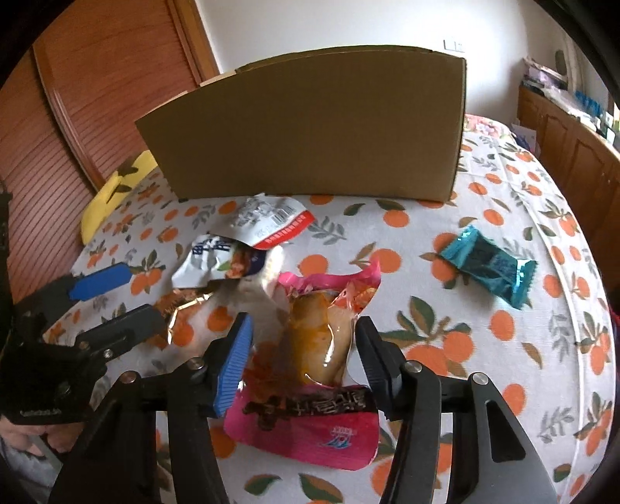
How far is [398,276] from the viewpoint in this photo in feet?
0.475

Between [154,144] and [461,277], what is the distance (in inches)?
12.07

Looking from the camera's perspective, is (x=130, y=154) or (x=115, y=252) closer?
(x=115, y=252)

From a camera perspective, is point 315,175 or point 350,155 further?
point 315,175

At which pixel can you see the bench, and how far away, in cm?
(484,349), 10.0 cm

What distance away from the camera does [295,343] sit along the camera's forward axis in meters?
0.097

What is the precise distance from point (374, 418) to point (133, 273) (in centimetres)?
24.7

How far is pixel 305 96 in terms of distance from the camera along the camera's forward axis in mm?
137

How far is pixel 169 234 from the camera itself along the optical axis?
23.0 centimetres

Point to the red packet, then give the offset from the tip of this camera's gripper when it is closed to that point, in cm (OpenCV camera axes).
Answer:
(305, 427), offset (0.0, 3.4, -4.9)

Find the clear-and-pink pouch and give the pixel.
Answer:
(321, 341)

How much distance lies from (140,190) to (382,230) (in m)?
0.409

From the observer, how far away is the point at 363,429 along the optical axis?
0.248 feet

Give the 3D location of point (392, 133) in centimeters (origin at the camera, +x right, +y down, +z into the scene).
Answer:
(6.2, -8.6, 14.4)

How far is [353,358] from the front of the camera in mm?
118

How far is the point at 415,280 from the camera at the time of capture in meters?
0.140

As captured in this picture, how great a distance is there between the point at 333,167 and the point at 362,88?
0.235ft

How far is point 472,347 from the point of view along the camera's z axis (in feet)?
0.338

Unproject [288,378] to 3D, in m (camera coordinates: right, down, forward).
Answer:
(-0.007, 0.052, 0.093)

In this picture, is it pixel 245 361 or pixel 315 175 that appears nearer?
pixel 245 361
